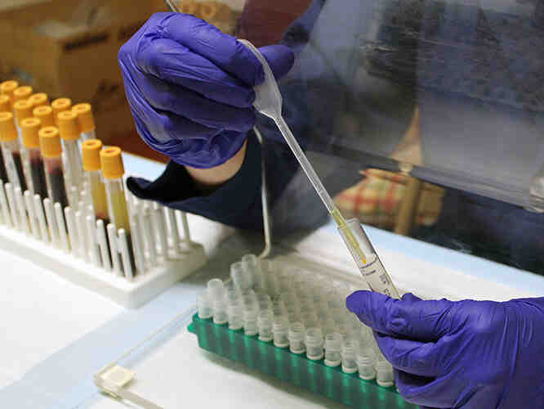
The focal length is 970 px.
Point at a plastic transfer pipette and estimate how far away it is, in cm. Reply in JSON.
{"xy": [275, 114], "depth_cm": 55.4}
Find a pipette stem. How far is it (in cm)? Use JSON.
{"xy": [320, 187], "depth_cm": 54.9}
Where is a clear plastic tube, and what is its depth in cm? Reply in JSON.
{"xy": [371, 262], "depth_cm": 53.2}
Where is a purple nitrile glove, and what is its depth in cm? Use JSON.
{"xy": [193, 87], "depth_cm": 54.9}
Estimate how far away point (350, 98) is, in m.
0.625
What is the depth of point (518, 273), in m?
0.646
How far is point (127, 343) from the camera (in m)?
0.607
